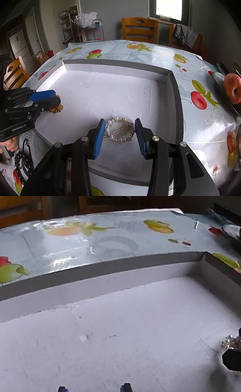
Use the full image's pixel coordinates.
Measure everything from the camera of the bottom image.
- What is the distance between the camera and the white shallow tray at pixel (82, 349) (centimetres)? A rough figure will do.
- approximately 17 centimetres
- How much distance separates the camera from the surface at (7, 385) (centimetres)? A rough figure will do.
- approximately 13 centimetres
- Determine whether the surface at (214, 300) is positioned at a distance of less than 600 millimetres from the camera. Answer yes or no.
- yes
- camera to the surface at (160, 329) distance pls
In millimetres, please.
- approximately 195 millimetres
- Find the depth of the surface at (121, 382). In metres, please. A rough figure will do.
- approximately 0.15 metres
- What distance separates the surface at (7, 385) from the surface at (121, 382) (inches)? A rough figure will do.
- approximately 3 inches
